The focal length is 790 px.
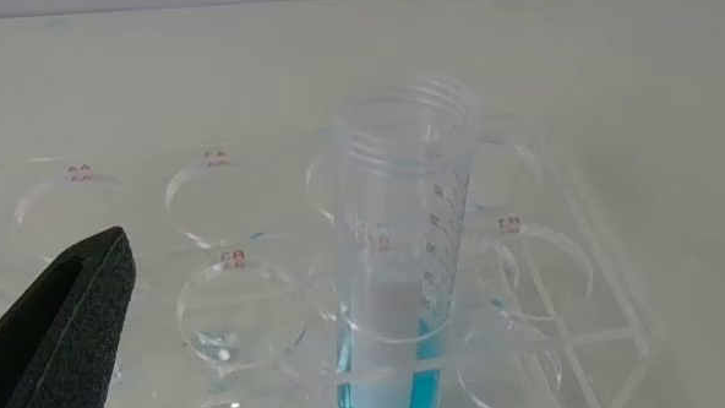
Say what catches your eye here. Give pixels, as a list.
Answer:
- clear rack [579,379]

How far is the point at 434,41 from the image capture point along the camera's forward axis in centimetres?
39.1

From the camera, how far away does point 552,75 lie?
0.381 metres

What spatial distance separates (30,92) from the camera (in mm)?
341

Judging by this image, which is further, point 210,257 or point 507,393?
point 210,257

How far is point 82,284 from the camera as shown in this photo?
0.100 metres

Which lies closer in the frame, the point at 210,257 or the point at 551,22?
the point at 210,257

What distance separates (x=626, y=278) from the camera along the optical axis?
29.8 centimetres

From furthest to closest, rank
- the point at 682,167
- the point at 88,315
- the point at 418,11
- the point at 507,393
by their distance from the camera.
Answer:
1. the point at 418,11
2. the point at 682,167
3. the point at 507,393
4. the point at 88,315

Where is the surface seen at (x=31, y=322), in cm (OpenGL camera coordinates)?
(-3.9, -1.4, -9.4)

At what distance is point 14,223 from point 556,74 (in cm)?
24.7

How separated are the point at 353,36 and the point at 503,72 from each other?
74 mm

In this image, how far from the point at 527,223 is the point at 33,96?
0.694 feet

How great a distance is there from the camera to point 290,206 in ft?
1.020

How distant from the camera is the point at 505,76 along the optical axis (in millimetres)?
377

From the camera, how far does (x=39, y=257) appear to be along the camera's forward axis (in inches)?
11.18

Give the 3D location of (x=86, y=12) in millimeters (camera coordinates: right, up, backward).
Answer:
(-128, 88, -381)

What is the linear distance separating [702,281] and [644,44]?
0.152m
